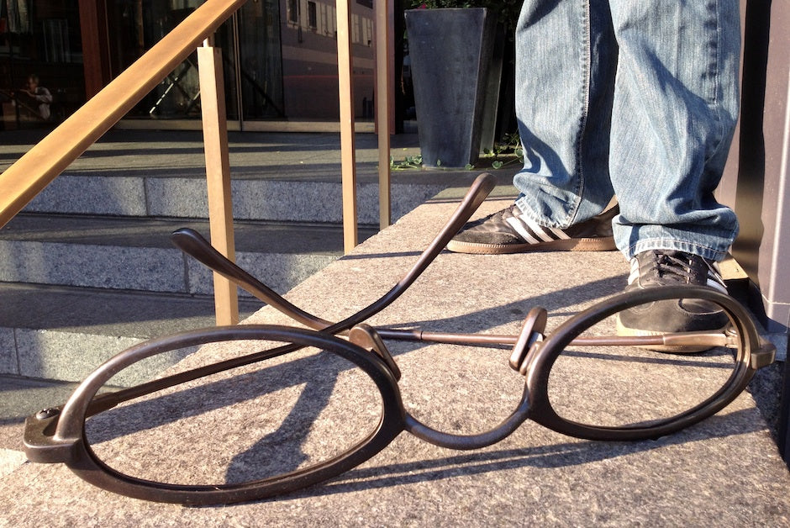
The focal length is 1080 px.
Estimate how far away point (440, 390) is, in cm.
126.7
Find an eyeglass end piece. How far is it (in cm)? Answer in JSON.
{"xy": [46, 439], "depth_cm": 92.3}
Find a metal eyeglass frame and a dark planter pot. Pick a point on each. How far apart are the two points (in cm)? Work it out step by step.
Metal eyeglass frame: at (382, 372), depth ~ 96.5 cm
Dark planter pot: at (450, 80), depth ~ 386.4 cm
Gap in the image plane ~ 78.0 cm
Depth gap = 386.4 - 96.5 = 289.9 cm
Distance = sqrt(gap in the image plane**2 + depth gap**2) = sqrt(78.0**2 + 289.9**2) = 300.2 cm
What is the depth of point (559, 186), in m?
1.89
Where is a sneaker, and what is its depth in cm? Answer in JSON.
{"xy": [533, 235], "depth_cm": 195.0}
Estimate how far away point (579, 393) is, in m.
1.26
